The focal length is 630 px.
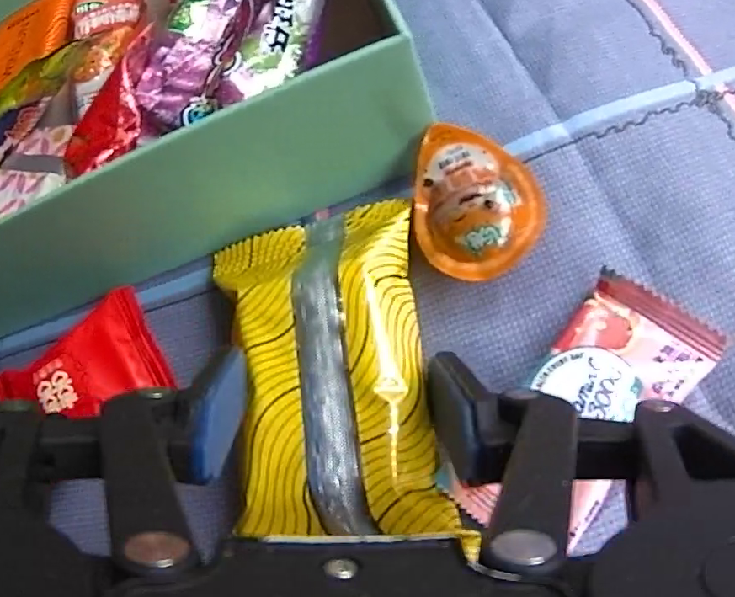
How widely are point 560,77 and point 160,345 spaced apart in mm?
166

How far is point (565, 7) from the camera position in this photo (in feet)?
0.717

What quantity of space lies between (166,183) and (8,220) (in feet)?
0.173

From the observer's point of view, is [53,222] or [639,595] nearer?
[639,595]

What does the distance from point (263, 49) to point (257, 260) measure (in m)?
0.075

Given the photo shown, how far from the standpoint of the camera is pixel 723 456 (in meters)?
0.075

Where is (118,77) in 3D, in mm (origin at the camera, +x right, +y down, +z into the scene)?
(-91, -79, 205)

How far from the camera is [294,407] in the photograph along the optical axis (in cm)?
13.7

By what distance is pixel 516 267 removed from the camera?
179 millimetres

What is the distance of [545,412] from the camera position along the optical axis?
0.091 meters

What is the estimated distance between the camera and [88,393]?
0.597 ft

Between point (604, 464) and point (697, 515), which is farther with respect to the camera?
point (604, 464)

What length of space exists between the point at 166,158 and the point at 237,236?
45mm

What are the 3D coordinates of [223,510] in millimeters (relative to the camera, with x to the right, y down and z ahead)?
(-39, 60, 165)

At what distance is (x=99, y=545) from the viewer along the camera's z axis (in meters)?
0.173

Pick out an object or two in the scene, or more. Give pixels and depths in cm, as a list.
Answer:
- orange egg-shaped sweet (475, 206): 17.4 cm
- long yellow packet (382, 299): 14.1 cm
- red packet (87, 366): 18.6 cm
- mint green box (146, 206): 18.3 cm
- pink sachet (626, 366): 14.5 cm

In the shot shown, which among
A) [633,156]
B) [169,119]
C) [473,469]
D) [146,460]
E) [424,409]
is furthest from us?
[169,119]

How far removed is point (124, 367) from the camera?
0.605 ft
